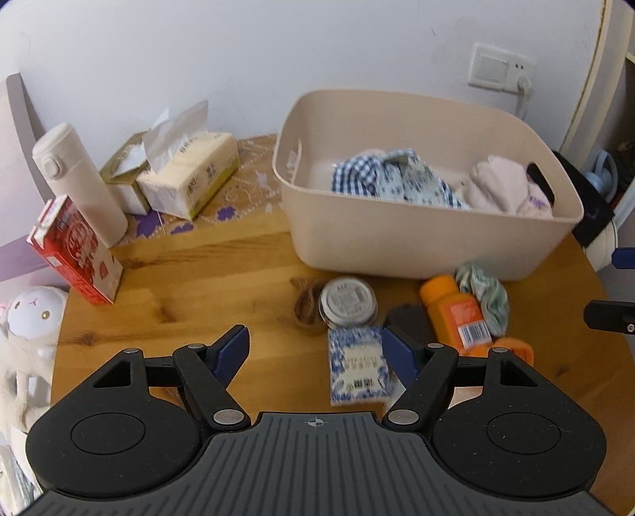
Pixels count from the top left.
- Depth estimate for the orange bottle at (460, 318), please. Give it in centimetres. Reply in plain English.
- Looking through the camera, the orange bottle at (460, 318) is about 21.3 cm away.
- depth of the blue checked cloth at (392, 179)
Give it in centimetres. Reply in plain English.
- Seen from the camera, the blue checked cloth at (392, 179) lies at a depth of 22.2 cm.
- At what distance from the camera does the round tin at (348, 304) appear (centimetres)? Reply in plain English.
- In this image, the depth of the round tin at (348, 304) is roughly 26.1 cm.
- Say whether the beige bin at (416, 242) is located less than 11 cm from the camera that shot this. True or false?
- False
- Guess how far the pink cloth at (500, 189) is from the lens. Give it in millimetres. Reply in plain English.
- Measured from the camera, the pink cloth at (500, 189) is 244 mm away.
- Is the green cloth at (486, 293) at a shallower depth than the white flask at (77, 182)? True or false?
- True
